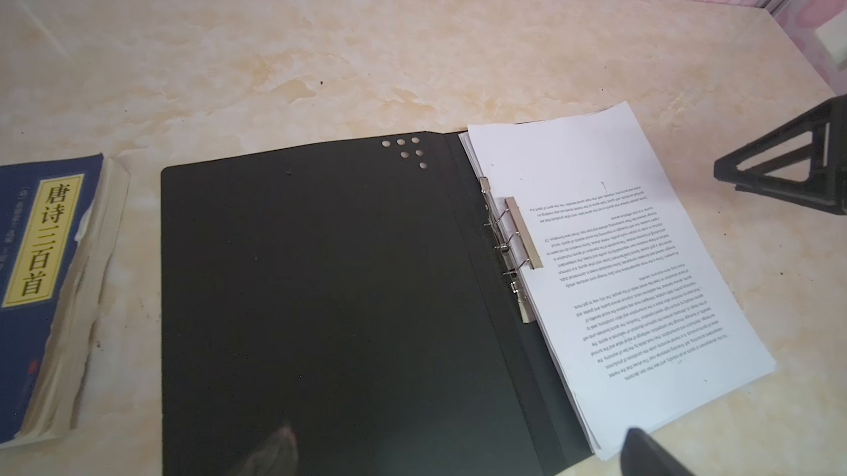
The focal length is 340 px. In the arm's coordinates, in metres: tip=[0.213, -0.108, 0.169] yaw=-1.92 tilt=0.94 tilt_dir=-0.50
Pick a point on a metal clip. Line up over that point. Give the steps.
Metal clip: at (522, 232)
Spot straight below the gripper: (406, 441)
Gap right in the image ≈ 0.091 m
Gap up in the image ≈ 0.153 m
Image right, in the arm's axes = (cos(yaw), sin(yaw)) = (cos(-1.92), sin(-1.92)) = (-0.342, -0.940)
Image up, in the arm's axes = (-sin(yaw), cos(yaw)) = (0.940, -0.342)
Move = gap right · image right + gap up · image up = 0.091 · (-0.342, -0.940) + 0.153 · (0.940, -0.342) = (0.113, -0.138) m
New position = tip + move = (0.213, -0.108) + (0.113, -0.138) = (0.326, -0.246) m
Length of the move = √(0.113² + (-0.138)²) = 0.178 m
Lined up before moving (within 0.02 m)? 0.178 ≥ 0.02, so no
